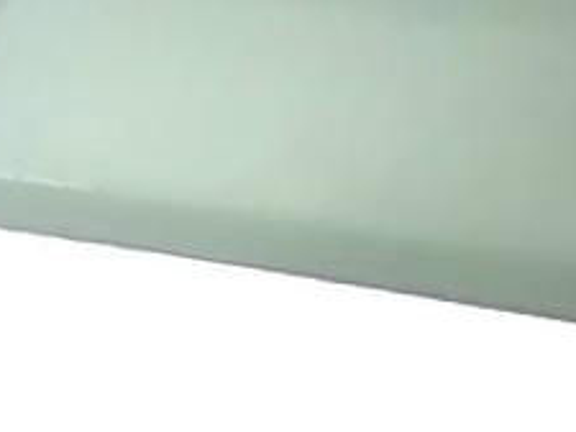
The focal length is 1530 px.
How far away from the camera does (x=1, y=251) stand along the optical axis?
0.62 metres

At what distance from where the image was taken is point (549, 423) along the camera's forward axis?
658mm

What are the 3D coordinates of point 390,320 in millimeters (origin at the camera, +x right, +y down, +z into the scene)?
(42, 43, 638)

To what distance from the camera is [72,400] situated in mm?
662

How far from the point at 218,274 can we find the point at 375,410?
9.6 cm

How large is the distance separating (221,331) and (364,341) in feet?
0.20

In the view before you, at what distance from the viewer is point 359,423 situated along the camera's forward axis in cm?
66.6

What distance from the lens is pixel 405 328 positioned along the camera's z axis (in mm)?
639

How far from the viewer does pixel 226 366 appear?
0.65 m

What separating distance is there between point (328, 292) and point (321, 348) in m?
0.03

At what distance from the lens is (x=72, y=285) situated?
2.057 feet

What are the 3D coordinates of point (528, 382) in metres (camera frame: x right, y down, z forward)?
(0.100, 0.070, 0.650)

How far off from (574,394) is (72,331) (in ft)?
0.69

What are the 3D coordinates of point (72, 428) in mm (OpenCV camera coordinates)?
(-95, 94, 670)

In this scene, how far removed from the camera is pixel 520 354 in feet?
2.11

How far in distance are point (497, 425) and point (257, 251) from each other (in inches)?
5.11

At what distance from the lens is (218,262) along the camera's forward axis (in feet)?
2.06

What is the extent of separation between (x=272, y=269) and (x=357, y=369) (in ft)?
0.20
